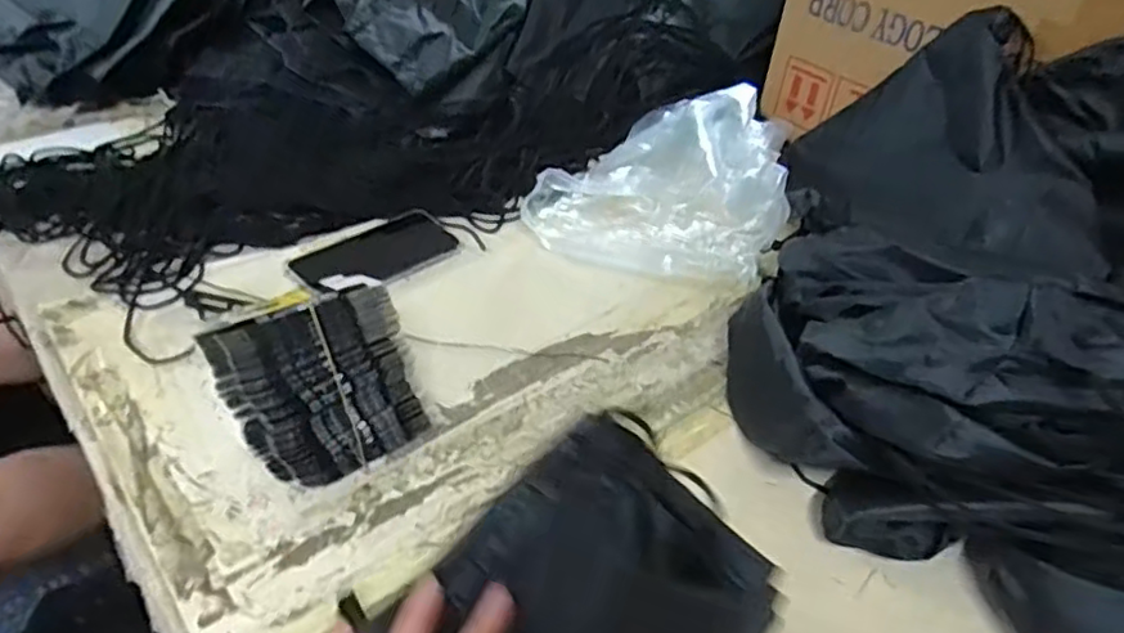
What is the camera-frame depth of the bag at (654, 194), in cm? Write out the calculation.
Edge pixels: (519, 206), (790, 206)
Actual span parallel to the image plane ≈ 28.5 cm
Span in pixels = 790 - 519 = 271 px
Focal length ≈ 780 px
Depth = focal length · actual span / span in pixels = 780 · 28.5 / 271 = 82.0 cm
